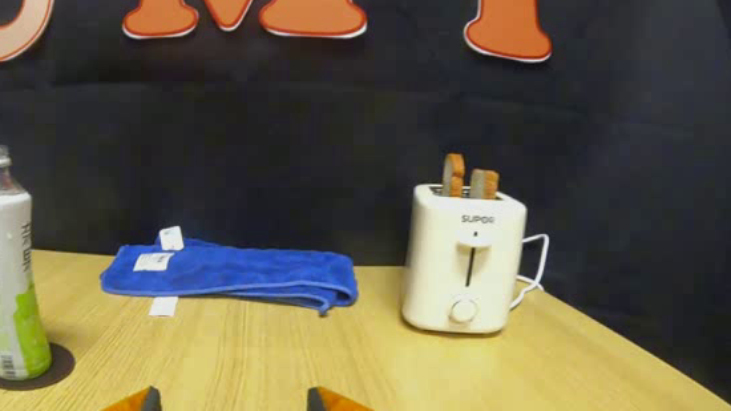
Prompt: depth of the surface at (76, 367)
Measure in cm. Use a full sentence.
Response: In camera coordinates, the surface at (76, 367) has a depth of 29.7 cm.

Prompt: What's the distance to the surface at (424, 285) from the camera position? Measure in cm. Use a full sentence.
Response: Relative to the camera, the surface at (424, 285) sits at a depth of 48.7 cm.

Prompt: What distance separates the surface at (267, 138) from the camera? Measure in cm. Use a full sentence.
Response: Measured from the camera, the surface at (267, 138) is 66.3 cm away.

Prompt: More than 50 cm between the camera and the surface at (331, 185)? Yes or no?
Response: yes

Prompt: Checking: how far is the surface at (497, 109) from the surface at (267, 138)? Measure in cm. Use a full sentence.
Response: From the surface at (497, 109) to the surface at (267, 138) it is 39.2 cm.

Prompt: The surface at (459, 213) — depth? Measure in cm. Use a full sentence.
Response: From the viewpoint of this photo, the surface at (459, 213) is 46.3 cm away.

